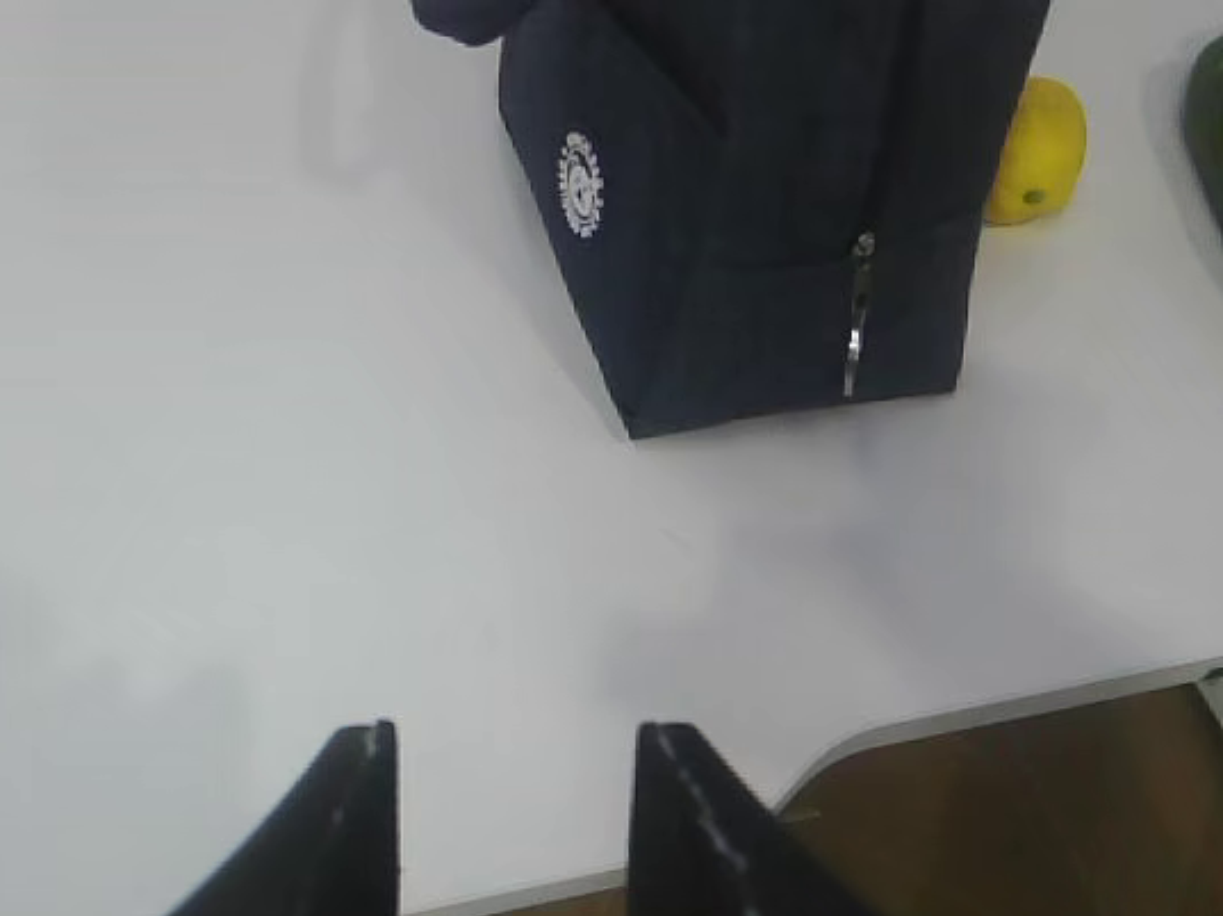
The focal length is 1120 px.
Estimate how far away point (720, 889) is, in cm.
8.4
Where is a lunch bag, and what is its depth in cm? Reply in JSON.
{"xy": [768, 206], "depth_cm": 32.6}
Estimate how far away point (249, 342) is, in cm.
45.3
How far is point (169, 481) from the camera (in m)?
0.42
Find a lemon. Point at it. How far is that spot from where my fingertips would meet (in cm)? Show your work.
Where the fingertips would meet: at (520, 840), depth ≈ 12.0 cm
Lemon: at (1039, 153), depth ≈ 45.2 cm
Forward = object depth − fingertip depth = 45.2 − 12.0 = 33.2 cm
Right of the fingertips ≈ 21.5 cm
Down from the fingertips ≈ -17.8 cm
Total distance = √(forward² + right² + down²) = √(33.2² + 21.5² + (-17.8)²) = 43.4 cm
